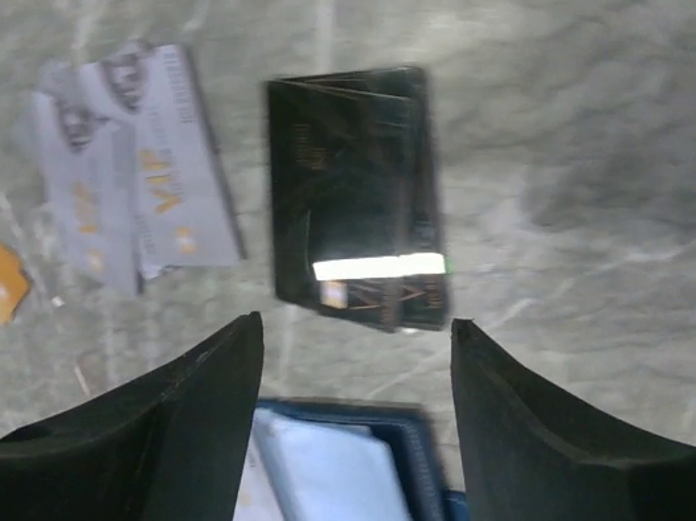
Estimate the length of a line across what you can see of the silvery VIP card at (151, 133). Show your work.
Actual span ≈ 8.8 cm
Edges: (127, 47), (188, 264)
Apparent span = √((188 − 127)² + (264 − 47)²) = 225 px
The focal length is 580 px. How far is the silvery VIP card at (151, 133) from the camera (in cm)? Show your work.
Distance = focal length × actual span ÷ apparent span = 580 × 8.8 ÷ 225 = 22.7 cm
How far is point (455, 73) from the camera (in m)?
0.167
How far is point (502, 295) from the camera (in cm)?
19.0
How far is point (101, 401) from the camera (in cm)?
9.0
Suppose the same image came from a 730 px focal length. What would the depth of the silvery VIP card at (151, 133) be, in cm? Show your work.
Distance = focal length × actual span ÷ apparent span = 730 × 8.8 ÷ 225 = 28.6 cm
